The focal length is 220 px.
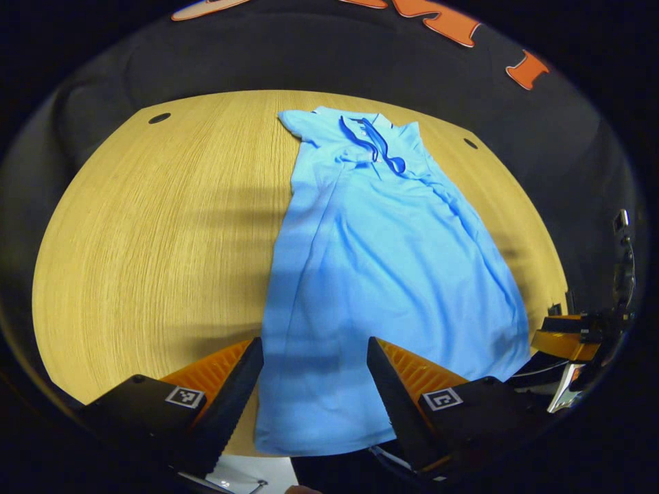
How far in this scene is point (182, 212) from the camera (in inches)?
8.08

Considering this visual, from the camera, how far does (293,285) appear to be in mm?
192

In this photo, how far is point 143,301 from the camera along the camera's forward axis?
14.8 cm

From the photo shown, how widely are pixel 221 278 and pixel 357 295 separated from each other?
0.13m

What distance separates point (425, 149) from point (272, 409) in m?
0.51

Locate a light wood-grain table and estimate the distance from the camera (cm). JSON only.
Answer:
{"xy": [152, 240], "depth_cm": 17.9}

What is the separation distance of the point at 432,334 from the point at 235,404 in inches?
7.82

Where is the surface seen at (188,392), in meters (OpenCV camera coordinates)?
(-0.058, 0.070, 0.058)

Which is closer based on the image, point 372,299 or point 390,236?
point 372,299

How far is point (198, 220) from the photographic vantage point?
0.20 metres

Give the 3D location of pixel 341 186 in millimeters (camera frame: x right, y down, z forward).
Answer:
(16, -85, 263)

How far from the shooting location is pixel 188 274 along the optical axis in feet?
0.58

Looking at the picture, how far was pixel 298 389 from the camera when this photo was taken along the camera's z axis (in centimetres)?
14.7

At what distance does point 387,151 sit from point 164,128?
0.44m

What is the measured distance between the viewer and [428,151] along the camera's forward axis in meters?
0.40

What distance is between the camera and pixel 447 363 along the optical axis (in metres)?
0.18

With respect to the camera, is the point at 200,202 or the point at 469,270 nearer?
the point at 200,202

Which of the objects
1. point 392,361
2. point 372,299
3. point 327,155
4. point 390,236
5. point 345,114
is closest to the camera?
point 392,361
